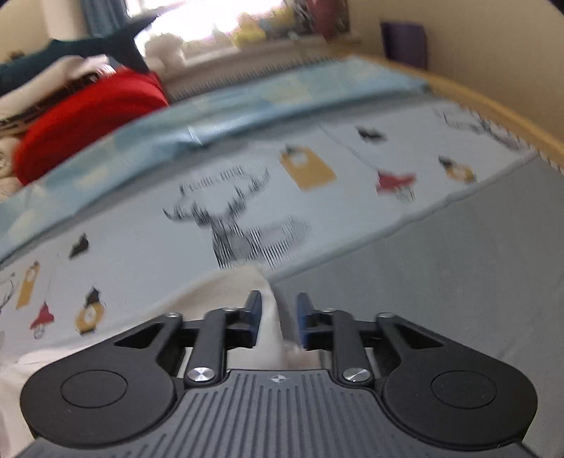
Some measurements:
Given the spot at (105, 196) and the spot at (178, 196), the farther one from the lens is the spot at (105, 196).
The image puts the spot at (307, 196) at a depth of 367 millimetres.
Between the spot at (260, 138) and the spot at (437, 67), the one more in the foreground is the spot at (260, 138).
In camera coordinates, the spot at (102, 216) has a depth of 457 millimetres.
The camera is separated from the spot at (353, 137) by 469 millimetres.
